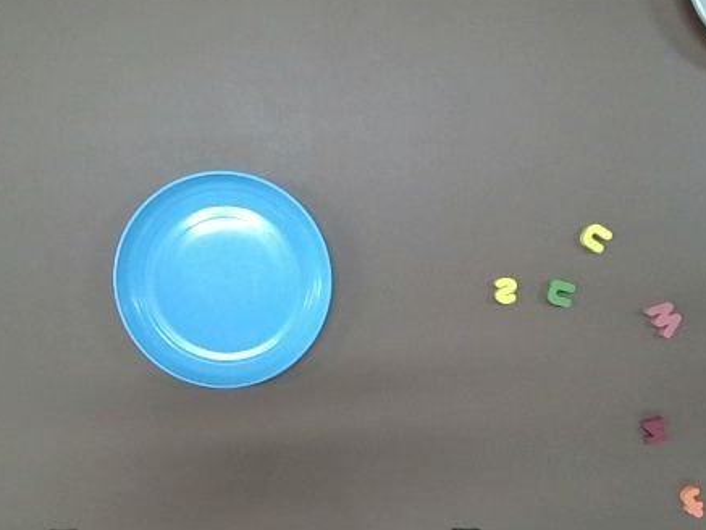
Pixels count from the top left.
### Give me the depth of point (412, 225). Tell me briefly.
In this image, the depth of point (412, 225) is roughly 59.7 cm.

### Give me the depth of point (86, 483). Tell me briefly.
In this image, the depth of point (86, 483) is roughly 58.3 cm.

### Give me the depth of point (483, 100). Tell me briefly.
In this image, the depth of point (483, 100) is roughly 59.6 cm.

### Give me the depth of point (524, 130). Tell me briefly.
In this image, the depth of point (524, 130) is roughly 60.1 cm.

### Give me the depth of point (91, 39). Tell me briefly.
In this image, the depth of point (91, 39) is roughly 56.2 cm.

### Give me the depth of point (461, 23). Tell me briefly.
In this image, the depth of point (461, 23) is roughly 59.1 cm.

